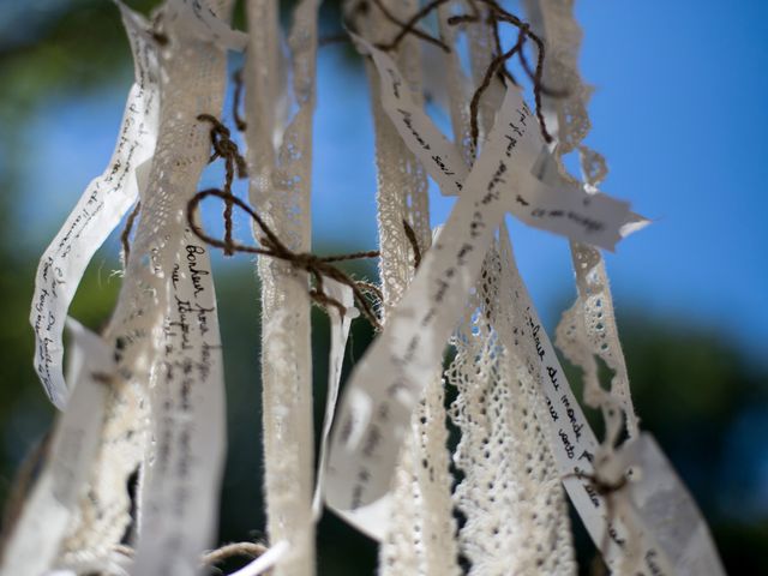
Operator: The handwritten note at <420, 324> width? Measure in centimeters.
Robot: 2.2
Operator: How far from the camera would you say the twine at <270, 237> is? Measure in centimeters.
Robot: 49.5
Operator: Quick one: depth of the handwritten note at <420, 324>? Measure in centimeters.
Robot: 46.9
